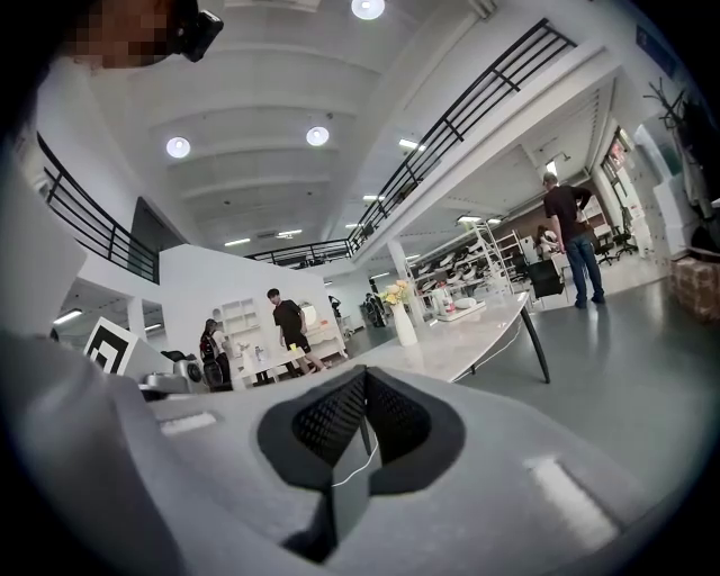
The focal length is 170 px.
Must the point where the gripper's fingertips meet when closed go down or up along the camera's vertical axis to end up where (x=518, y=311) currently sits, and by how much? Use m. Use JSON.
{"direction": "down", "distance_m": 0.087}

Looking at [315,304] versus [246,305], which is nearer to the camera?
[246,305]

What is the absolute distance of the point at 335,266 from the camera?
617.2 cm

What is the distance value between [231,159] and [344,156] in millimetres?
3788

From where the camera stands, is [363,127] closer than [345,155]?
Yes

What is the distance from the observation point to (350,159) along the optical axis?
16.614 feet

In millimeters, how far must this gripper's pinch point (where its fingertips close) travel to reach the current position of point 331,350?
4341

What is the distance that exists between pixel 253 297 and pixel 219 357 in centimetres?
149.8

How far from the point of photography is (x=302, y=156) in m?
4.940

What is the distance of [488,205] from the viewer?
419.6 cm

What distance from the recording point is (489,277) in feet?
8.572

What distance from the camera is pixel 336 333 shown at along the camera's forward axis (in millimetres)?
4100

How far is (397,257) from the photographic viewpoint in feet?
14.054

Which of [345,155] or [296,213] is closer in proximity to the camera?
[345,155]

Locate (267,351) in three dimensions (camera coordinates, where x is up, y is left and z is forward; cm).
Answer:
(-149.9, 210.9, 329.1)

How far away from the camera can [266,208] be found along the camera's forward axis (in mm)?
6426

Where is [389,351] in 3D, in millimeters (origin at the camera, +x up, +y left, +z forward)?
(-381, -145, 902)

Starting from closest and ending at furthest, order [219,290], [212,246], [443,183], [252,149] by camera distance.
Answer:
[443,183] < [219,290] < [252,149] < [212,246]

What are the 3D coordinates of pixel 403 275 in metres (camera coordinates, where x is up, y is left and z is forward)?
(0.205, -1.010, 4.277)

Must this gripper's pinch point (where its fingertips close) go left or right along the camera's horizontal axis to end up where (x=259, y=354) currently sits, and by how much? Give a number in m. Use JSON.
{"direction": "left", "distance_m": 1.144}

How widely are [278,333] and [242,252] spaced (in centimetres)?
740.4

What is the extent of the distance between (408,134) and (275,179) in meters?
5.028

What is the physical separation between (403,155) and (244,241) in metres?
8.356

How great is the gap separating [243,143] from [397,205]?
497.1 centimetres

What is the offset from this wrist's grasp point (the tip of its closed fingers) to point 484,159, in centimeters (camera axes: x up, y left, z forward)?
(192.9, -183.0, 181.0)

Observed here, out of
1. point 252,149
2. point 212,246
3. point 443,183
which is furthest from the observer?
point 212,246

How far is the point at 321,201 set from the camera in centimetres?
743.4
